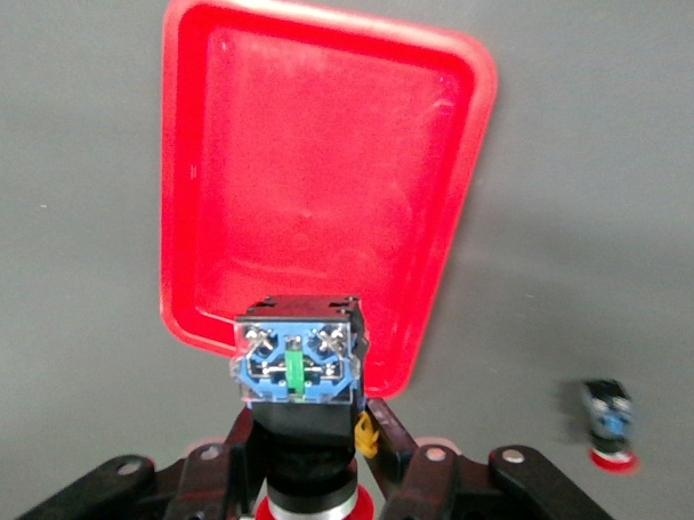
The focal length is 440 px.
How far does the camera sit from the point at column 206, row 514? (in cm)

8.6 centimetres, roughly.

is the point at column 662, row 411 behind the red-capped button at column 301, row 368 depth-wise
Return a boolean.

true

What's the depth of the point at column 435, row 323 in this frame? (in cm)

That's 42.6 centimetres.

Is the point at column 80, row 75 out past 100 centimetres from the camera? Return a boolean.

false

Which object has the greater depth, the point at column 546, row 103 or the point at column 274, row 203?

The more distant is the point at column 274, row 203.

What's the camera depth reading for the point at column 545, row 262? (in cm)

About 38.3 centimetres.

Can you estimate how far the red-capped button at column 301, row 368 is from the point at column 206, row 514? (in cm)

Around 4.6 centimetres.

